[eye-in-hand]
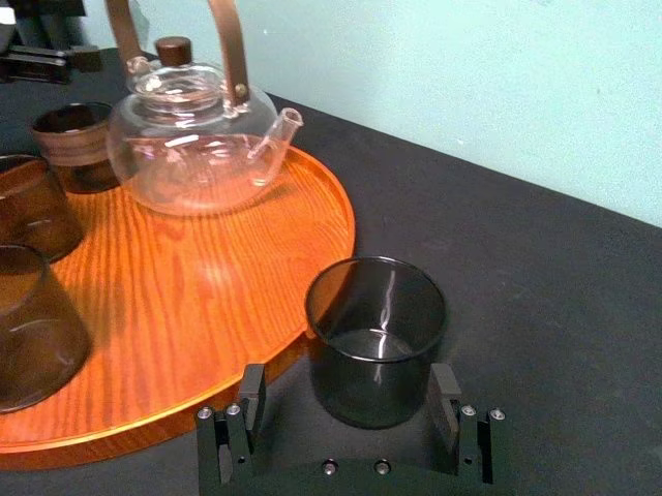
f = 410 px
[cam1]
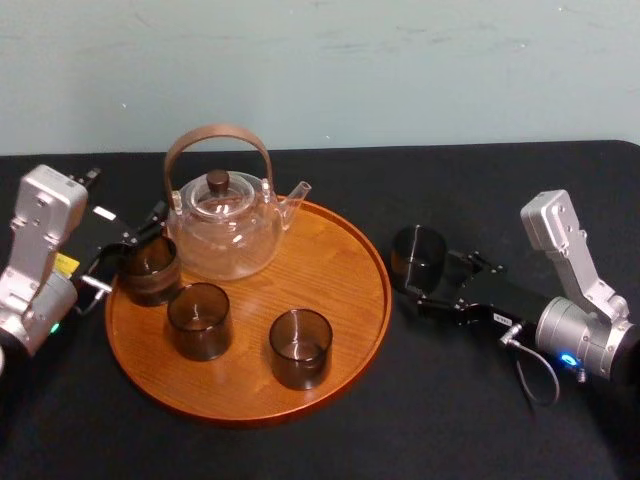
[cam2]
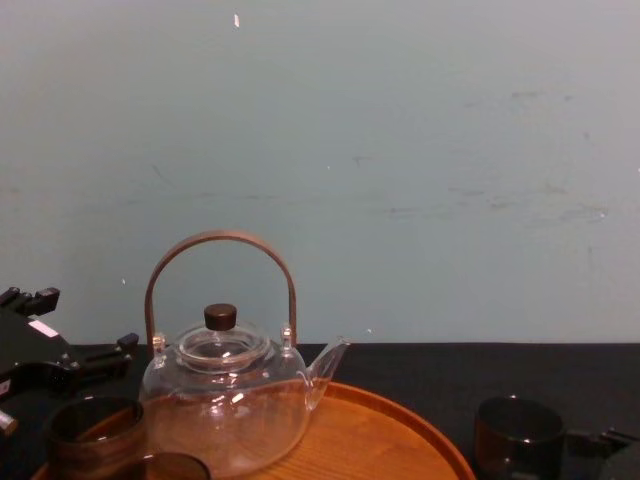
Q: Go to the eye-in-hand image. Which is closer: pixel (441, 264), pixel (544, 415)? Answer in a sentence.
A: Pixel (544, 415) is nearer the lens.
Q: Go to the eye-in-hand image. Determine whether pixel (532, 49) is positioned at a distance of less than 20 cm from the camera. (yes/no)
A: no
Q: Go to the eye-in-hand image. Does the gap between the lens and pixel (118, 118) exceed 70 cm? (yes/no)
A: no
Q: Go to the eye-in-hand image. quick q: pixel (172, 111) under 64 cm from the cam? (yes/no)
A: yes
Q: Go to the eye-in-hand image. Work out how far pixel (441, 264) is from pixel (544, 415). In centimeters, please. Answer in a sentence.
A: It comes to 12.3 cm.
